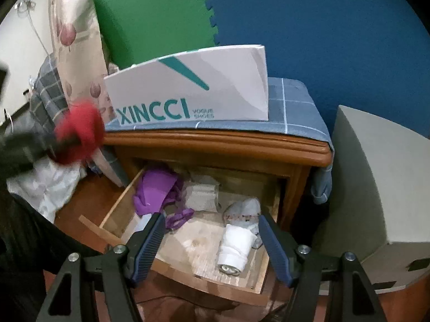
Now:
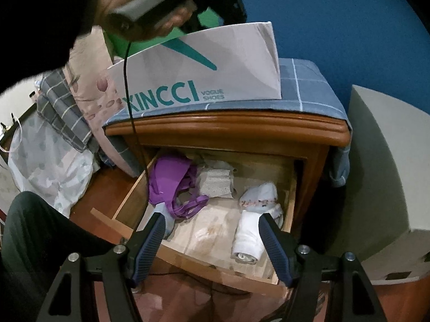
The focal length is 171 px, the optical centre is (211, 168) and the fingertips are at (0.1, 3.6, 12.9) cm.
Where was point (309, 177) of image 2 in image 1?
[292, 194]
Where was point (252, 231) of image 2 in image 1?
[236, 245]
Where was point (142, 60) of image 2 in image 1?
[138, 74]
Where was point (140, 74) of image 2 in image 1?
[134, 87]
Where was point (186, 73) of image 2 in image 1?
[179, 90]
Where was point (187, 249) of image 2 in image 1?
[173, 260]
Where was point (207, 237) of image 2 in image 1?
[192, 249]
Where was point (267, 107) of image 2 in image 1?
[254, 128]
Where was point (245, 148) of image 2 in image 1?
[231, 165]
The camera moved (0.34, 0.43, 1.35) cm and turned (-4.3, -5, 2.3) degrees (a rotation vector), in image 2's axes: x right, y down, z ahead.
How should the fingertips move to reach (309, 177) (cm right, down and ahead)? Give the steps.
Same point in image 1: (292, 194)
Lens distortion: too large to triangulate
Depth ~ 26.4 cm
Right of the camera ~ 17.1 cm
Down from the camera ~ 1.5 cm
From the fingertips = (right, down, depth) - fingertips = (17.1, 1.5, 26.4) - (0.1, 3.6, 12.9) = (17.0, -2.1, 13.5) cm
Between the fingers? no
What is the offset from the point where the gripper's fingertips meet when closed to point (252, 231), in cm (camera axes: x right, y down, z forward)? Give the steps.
Same point in image 1: (236, 245)
Lens distortion: small
Corrected for the turn = (236, 245) rotated by (4.3, 5, -2.3) degrees = (253, 230)
Disparity in x = 253 - 252 = 1 px, too small to triangulate
Depth ~ 27.1 cm
Right of the camera ~ 6.9 cm
Down from the camera ~ 10.8 cm
From the fingertips = (right, down, depth) - fingertips = (6.9, 10.8, 27.1) - (0.1, 3.6, 12.9) = (6.8, 7.2, 14.2) cm
Between the fingers? no
